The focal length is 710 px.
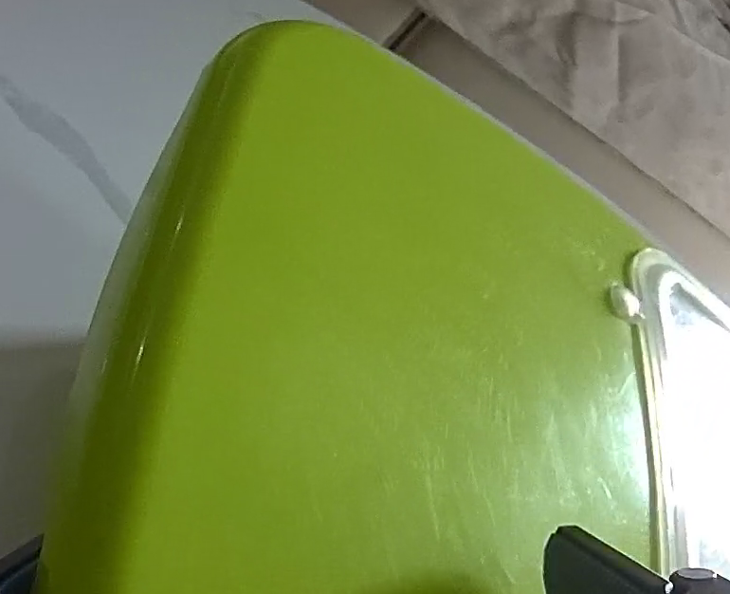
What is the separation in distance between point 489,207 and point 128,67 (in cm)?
25.7

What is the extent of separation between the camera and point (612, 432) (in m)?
0.187

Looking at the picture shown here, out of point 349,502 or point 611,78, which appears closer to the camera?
point 349,502

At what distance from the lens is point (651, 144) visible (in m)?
1.010

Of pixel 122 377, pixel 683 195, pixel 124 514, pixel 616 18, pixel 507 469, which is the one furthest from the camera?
pixel 683 195

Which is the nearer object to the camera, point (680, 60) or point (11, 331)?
point (11, 331)

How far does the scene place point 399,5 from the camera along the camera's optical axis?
90.3cm

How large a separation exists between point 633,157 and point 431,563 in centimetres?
102.1

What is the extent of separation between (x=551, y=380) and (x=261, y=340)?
0.260 feet

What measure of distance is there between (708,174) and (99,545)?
1133 millimetres

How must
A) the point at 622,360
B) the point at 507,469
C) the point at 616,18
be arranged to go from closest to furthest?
the point at 507,469
the point at 622,360
the point at 616,18

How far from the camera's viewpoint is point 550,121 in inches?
39.76

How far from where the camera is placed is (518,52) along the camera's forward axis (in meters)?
0.924

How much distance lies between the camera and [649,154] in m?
1.024

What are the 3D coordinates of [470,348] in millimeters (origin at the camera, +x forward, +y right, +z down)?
(170, 25, 12)

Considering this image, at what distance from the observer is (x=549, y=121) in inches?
39.76

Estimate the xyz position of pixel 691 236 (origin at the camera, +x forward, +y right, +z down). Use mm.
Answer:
(1150, 570, -113)

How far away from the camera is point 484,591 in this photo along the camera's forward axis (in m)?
0.142

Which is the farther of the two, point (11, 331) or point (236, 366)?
point (11, 331)

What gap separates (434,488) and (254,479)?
41mm

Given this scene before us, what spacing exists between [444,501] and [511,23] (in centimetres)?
86.7

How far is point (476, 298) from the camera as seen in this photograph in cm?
18.2

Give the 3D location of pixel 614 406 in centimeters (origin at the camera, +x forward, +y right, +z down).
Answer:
(19.3, 7.1, 3.0)
